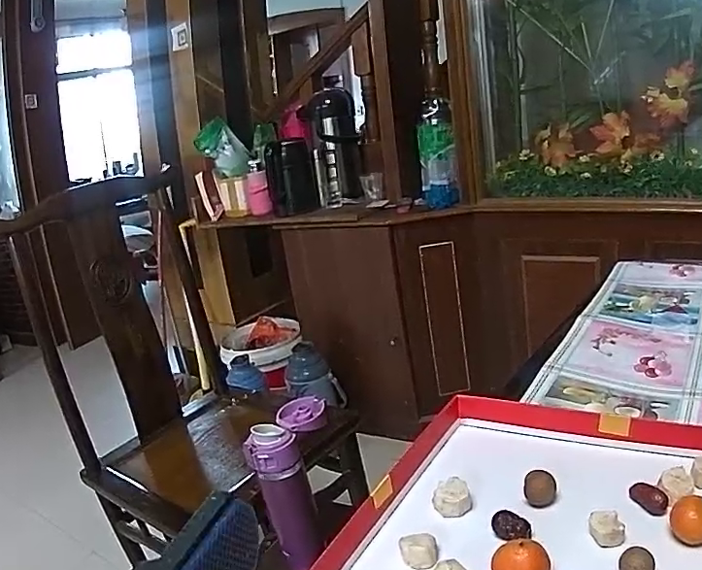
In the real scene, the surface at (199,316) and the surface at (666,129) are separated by 1.18 meters, point to point.
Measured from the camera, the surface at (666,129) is 1.31 meters away.
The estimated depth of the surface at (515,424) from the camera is 0.45 meters.
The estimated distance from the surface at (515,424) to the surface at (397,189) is 1.33 meters.
